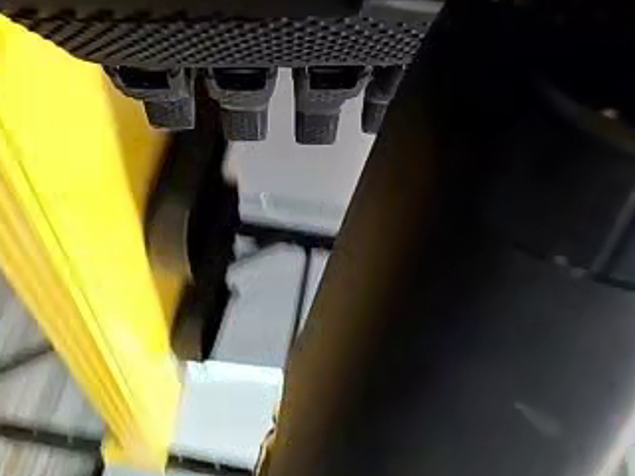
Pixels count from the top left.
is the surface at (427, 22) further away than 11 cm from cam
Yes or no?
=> no
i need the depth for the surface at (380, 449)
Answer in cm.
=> 7.6
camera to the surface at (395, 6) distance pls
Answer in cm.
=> 7.2
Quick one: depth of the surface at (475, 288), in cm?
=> 6.1
